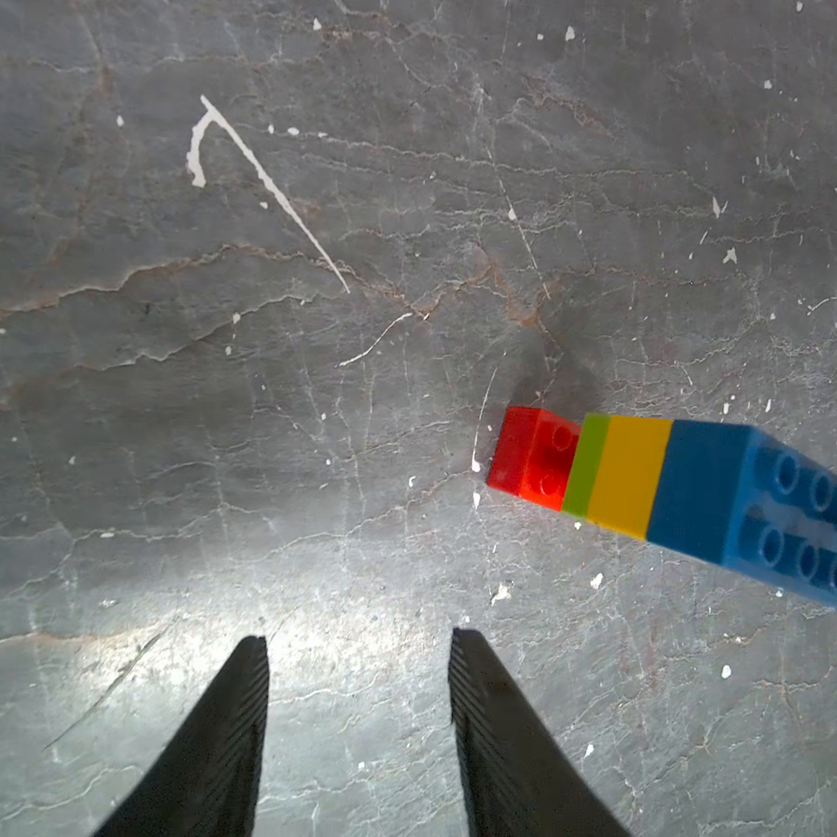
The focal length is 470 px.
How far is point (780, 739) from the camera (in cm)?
26.7
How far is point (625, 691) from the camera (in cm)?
21.8
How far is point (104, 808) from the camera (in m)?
0.138
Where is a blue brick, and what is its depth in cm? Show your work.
Position in the image: (796, 536)
Endpoints: (750, 576), (795, 451)
Span in the image = sqrt((795 - 750)^2 + (576 - 451)^2) = 133 px
True span ≈ 3.3 cm
Distance = focal length * true span / span in the image = 470 * 3.3 / 133 = 11.7 cm
